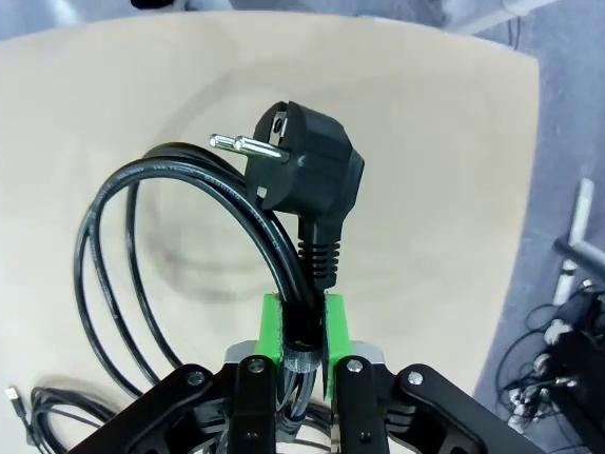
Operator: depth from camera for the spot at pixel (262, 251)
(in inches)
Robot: 5.5
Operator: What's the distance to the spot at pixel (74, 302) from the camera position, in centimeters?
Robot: 26.4
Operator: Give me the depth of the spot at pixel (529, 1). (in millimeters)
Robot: 517
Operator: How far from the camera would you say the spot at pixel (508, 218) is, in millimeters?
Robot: 253
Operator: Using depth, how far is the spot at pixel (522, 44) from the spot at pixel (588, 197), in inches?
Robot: 24.2
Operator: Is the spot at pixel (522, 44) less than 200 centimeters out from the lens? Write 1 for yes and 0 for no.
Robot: 1
